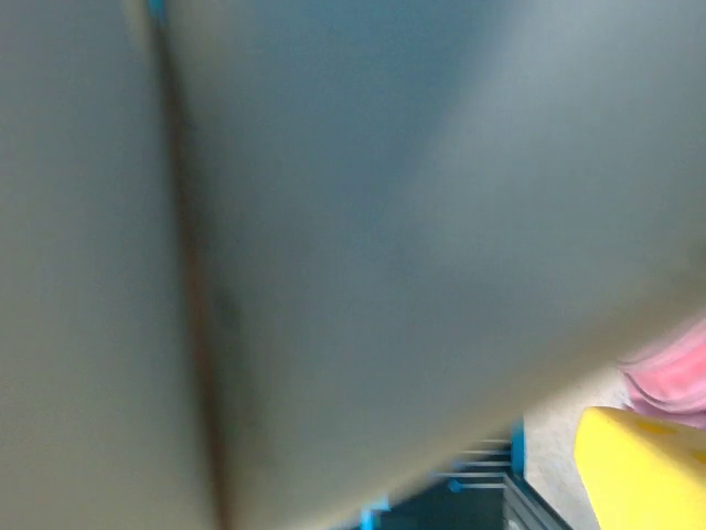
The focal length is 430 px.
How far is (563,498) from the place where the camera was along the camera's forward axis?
0.53 metres

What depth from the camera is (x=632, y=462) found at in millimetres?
76

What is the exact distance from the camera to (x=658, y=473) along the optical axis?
6.9 cm

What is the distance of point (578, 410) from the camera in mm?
498

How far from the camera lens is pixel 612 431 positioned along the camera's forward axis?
8.1 cm

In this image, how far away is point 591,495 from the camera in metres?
0.09

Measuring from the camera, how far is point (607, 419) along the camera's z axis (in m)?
0.08

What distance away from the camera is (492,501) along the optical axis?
72.0 centimetres
